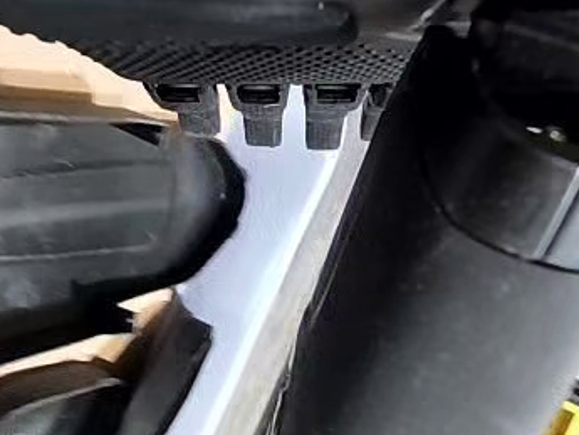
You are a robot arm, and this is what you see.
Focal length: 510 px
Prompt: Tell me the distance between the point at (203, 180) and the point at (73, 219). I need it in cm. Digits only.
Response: 11.0

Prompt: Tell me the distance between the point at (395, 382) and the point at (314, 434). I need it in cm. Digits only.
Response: 1.9

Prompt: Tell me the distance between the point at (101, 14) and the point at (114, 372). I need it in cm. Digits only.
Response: 35.8

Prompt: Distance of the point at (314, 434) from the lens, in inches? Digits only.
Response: 3.2

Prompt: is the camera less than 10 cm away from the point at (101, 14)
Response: Yes

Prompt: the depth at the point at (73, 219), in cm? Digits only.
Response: 30.5

